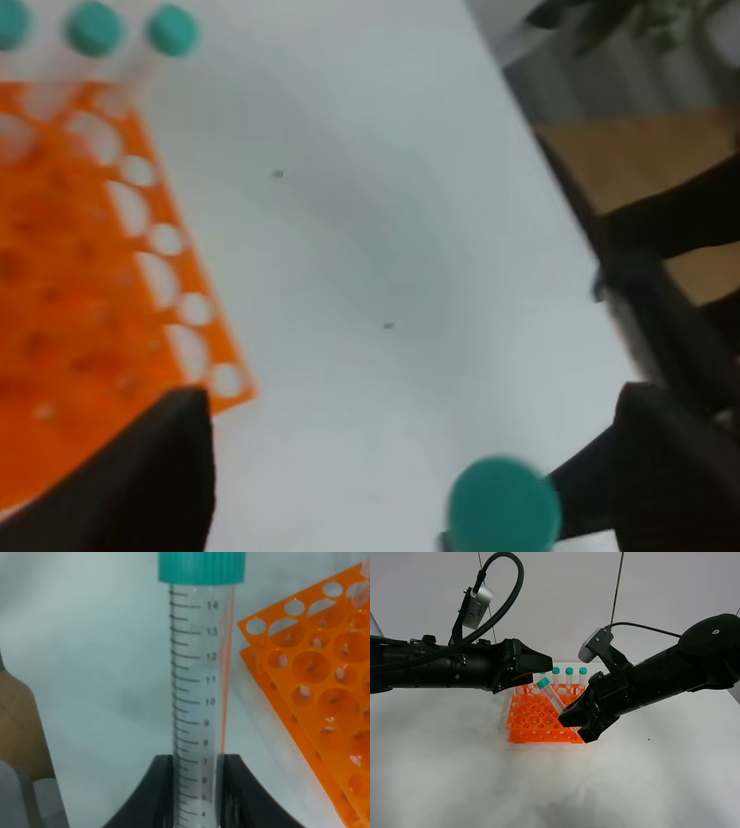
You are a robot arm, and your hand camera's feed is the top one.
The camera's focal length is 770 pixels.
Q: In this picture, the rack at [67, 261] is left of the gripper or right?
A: left
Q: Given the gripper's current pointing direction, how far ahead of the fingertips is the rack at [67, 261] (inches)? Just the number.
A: 8
